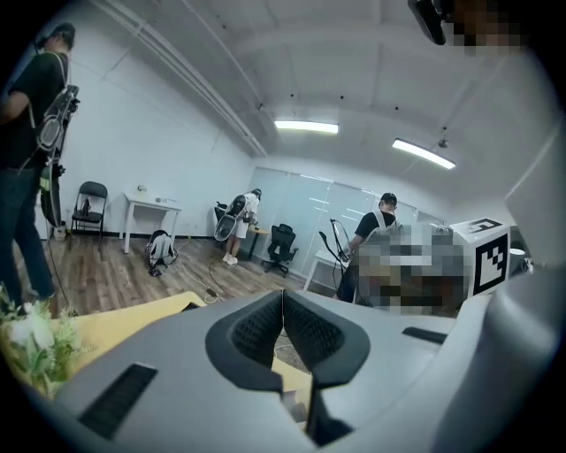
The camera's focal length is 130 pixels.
Q: Is the separation between point [240, 129] and the camera under 100 cm? Write 1 for yes and 0 for no.
A: 0
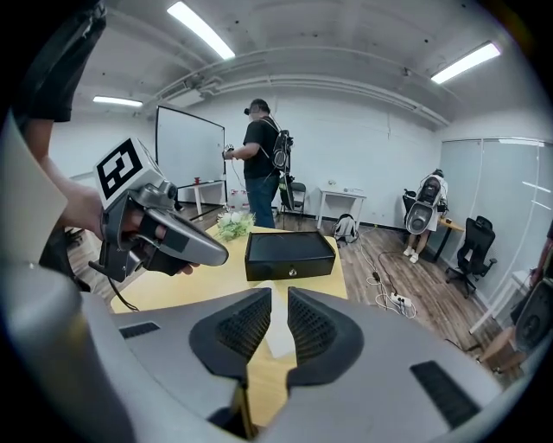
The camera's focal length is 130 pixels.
Q: Is the separation between point [268, 111] and the camera under 45 cm? Write 1 for yes and 0 for no.
A: 0
